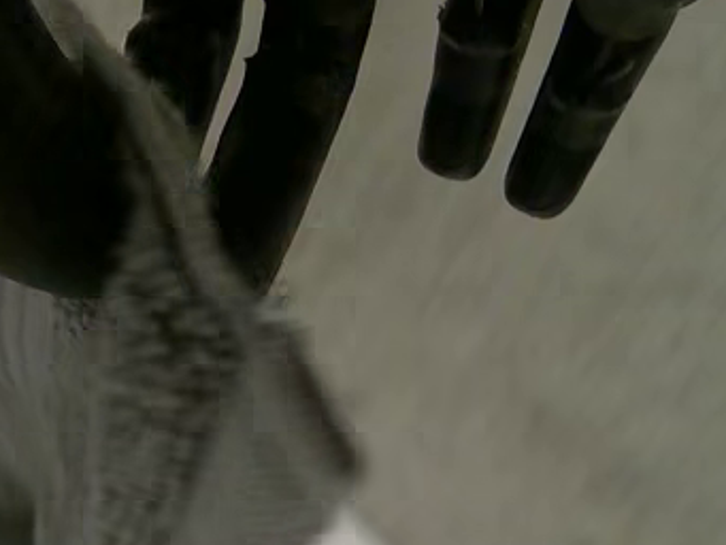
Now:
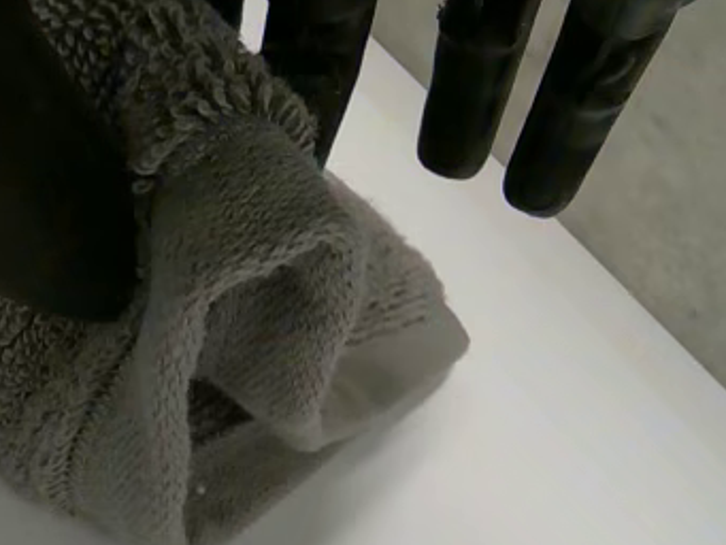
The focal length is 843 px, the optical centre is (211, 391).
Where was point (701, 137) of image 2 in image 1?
[471, 469]
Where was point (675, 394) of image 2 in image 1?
out of view
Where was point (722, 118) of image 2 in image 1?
[484, 454]
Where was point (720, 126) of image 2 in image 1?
[484, 461]
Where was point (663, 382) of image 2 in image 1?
out of view
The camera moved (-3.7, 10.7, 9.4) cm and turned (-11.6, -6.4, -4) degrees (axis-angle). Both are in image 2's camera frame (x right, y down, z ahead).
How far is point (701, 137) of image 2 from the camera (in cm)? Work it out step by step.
Same point in image 1: (471, 469)
Lens distortion: small
Corrected for the turn = (471, 469) rotated by (11.6, 6.4, 4) degrees = (578, 320)
Parallax in y = 320 - 137 = 183 px
Pixels from centre = 320 - 391 = -71 px
Depth = (focal length × move down - pixels from centre × move ahead) / parallax = (843 × 10.7 - (-71) × 9.4) / 183 = (9020.1 - (-667.4)) / 183 = 9687.5 / 183 = 52.9 cm
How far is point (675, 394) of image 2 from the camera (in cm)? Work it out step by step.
Same point in image 1: out of view, so can't triangulate
Depth by eye ≈ 48.2 cm
